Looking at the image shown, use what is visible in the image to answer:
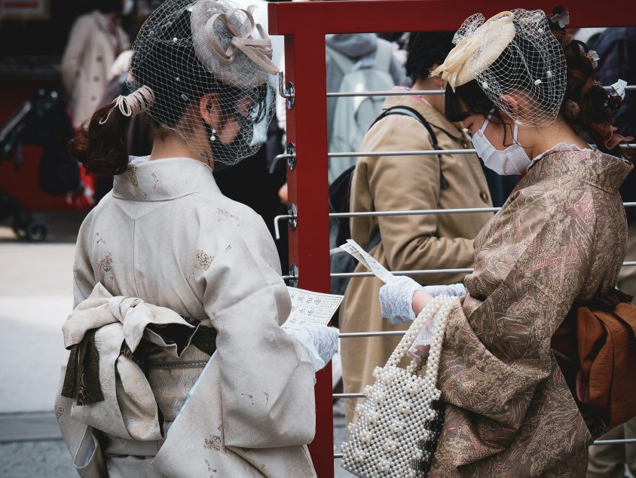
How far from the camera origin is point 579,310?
461cm

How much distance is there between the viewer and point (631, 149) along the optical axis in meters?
4.86

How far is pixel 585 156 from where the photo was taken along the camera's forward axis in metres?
4.56

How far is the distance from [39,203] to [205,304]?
20048mm

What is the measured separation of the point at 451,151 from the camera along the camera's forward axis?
6.18m

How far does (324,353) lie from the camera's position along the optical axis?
505 centimetres

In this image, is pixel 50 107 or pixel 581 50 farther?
pixel 50 107

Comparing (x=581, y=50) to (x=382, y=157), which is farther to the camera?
(x=382, y=157)

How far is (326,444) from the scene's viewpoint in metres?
5.75

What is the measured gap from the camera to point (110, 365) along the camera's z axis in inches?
176

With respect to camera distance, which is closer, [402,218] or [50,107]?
[402,218]

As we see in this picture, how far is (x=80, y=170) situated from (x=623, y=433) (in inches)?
434

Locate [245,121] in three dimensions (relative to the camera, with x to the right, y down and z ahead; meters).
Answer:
(-0.17, -0.28, 4.83)

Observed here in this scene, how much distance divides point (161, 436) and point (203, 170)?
624mm

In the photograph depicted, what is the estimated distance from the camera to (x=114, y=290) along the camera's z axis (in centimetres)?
471

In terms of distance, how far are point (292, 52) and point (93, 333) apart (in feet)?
4.04

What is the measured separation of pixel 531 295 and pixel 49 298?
11482 mm

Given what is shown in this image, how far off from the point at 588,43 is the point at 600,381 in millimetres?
5687

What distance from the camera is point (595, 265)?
4512mm

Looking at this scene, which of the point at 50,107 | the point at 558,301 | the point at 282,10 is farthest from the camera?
the point at 50,107

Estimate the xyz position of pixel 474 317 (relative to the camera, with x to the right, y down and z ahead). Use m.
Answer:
(0.35, 0.18, 4.59)

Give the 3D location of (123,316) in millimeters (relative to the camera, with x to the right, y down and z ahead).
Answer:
(-429, 170, 4510)

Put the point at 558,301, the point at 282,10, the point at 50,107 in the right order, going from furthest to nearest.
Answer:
the point at 50,107 → the point at 282,10 → the point at 558,301
